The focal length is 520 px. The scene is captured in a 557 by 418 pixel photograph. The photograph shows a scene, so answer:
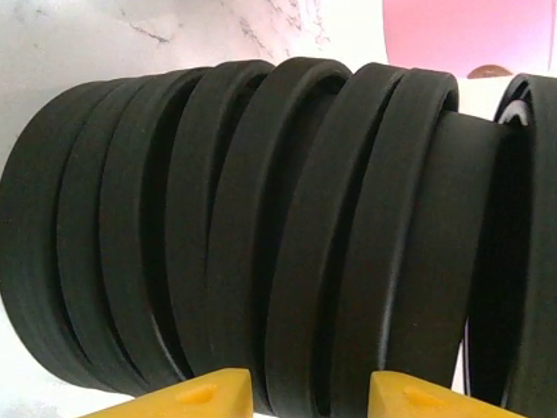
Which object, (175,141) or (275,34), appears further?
(275,34)

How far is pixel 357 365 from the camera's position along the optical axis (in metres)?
0.088

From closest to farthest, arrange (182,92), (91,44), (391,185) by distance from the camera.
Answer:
(391,185)
(182,92)
(91,44)

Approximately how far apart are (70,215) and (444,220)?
7.4 centimetres

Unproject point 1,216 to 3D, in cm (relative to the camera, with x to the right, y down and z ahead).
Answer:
(-6.1, 0.2, 11.7)

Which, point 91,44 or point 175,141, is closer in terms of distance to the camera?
point 175,141

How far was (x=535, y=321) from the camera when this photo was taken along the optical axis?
0.078 meters

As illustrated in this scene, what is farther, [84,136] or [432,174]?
[84,136]

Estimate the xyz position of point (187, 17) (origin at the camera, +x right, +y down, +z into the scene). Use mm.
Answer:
(-32, -67, 186)

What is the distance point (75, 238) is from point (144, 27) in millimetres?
86

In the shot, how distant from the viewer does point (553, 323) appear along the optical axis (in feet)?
0.252

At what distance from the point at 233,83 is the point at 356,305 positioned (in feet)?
0.176

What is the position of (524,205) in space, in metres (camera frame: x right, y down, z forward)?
(0.043, -0.001, 0.089)

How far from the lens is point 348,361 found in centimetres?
8.8

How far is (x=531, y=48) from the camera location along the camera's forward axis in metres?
0.417

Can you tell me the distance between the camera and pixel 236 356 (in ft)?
0.318

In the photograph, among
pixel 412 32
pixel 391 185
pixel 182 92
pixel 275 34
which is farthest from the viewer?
pixel 412 32

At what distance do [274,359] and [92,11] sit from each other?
110mm

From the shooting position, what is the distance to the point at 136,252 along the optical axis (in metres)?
0.101

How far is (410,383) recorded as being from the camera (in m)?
0.081

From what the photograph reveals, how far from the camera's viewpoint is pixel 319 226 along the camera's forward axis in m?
0.088

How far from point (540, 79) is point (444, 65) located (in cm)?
38.1

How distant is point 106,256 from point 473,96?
0.677m
